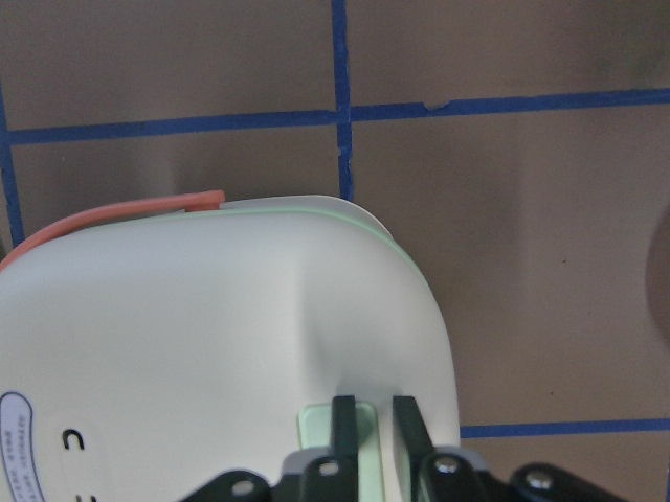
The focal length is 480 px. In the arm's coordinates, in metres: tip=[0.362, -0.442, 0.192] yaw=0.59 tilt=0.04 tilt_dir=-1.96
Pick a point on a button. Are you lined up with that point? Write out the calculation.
Button: pixel (312, 428)
Going straight down, the gripper lands at: (373, 421)
Gap right in the image ≈ -0.021 m
Gap up in the image ≈ -0.004 m
Image right, in the arm's axes = (cos(yaw), sin(yaw)) = (cos(0.59), sin(0.59)) = (0.831, 0.556)
Image up, in the arm's axes = (-sin(yaw), cos(yaw)) = (-0.556, 0.831)
Move = gap right × image right + gap up × image up = -0.021 × (0.831, 0.556) + (-0.004) × (-0.556, 0.831) = (-0.015, -0.015) m
New position = tip + move = (0.362, -0.442) + (-0.015, -0.015) = (0.347, -0.457) m
Distance to move = √((-0.015)² + (-0.015)²) = 0.021 m
Lined up (within 0.02 m)? 0.021 ≥ 0.02, so no
